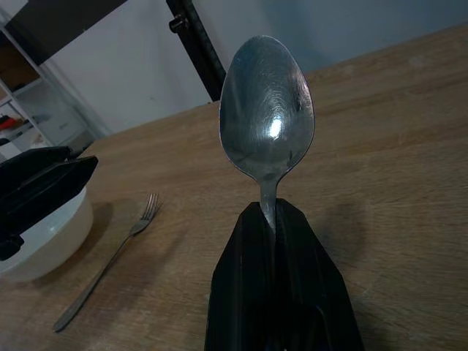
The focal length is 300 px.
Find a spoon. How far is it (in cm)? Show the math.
Pixel: (266, 110)
Edges: (219, 134), (313, 134)
Span in pixels = 313 - 219 = 94 px
Physical span ~ 3.9 cm
Distance = focal length * physical span / span in pixels = 300 * 3.9 / 94 = 12.4 cm
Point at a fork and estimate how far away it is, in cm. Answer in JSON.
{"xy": [110, 263], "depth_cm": 32.7}
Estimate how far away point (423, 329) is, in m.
0.138
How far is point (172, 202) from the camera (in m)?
0.370
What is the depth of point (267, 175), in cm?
11.6
